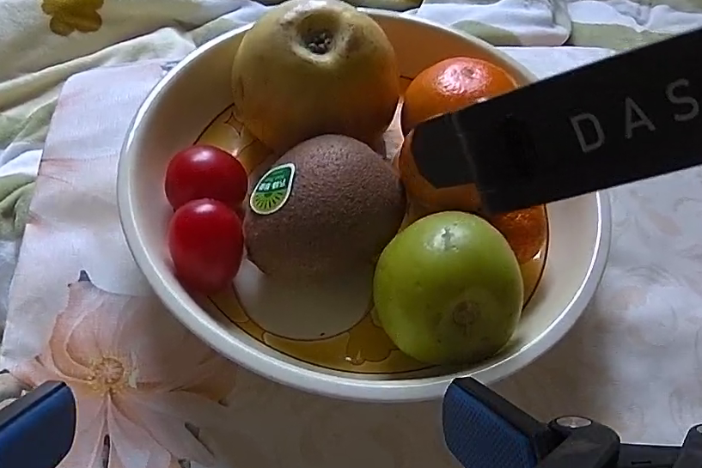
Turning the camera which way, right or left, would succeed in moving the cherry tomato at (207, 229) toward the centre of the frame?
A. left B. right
A. left
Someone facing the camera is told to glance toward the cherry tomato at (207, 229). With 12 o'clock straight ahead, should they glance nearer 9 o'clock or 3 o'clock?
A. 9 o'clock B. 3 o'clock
B. 3 o'clock
